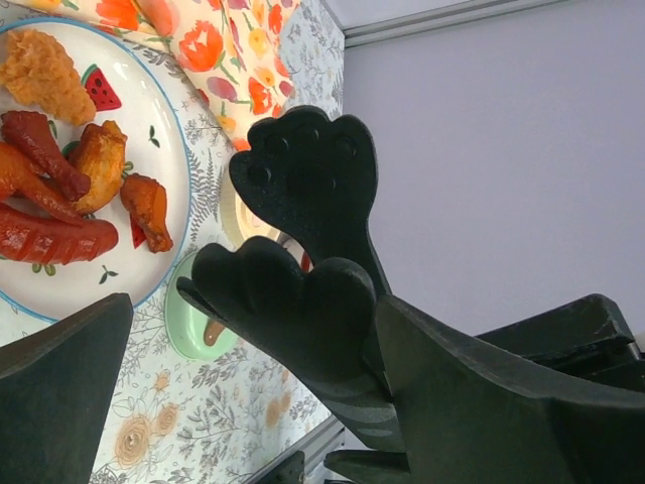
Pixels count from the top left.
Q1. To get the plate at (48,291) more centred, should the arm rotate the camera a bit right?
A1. no

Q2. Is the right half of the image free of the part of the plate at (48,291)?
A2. yes

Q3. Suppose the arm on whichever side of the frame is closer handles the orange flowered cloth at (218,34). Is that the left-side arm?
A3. yes

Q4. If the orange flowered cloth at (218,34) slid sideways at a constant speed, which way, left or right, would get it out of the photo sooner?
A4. left

